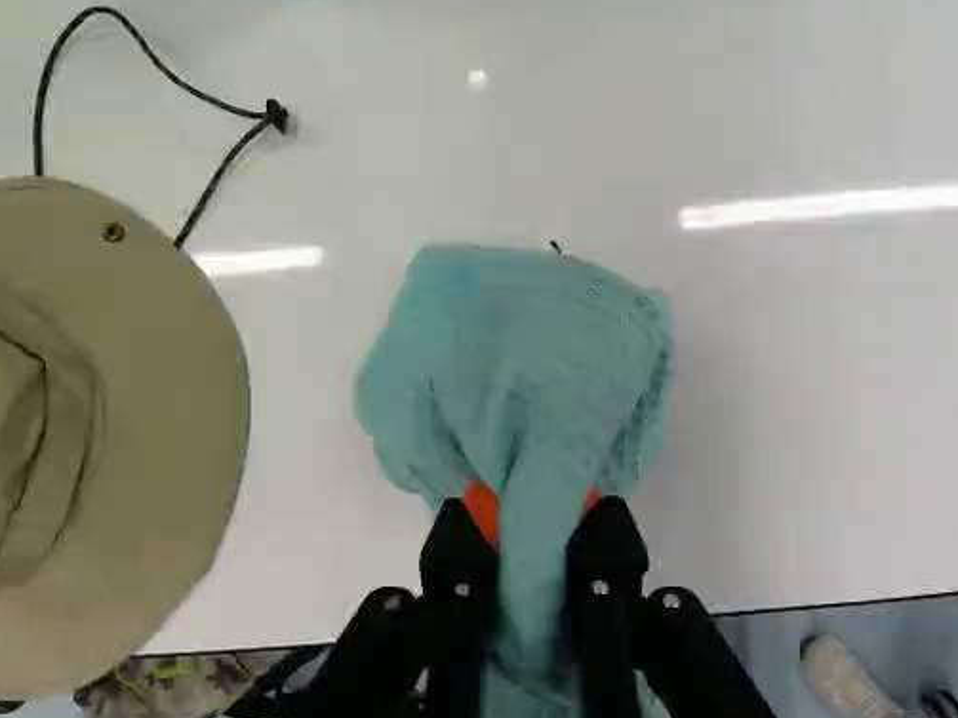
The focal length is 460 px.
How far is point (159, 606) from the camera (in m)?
0.244
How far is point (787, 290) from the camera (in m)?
0.263
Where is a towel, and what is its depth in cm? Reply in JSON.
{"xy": [517, 370], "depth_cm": 13.3}
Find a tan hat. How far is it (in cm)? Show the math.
Position in the image: (77, 374)
Edge pixels: (74, 185), (74, 686)
Span in the image = 686 - 185 = 501 px
Actual span: about 30.7 cm
Depth = focal length * actual span / span in the image = 460 * 30.7 / 501 = 28.2 cm
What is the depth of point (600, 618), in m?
0.112
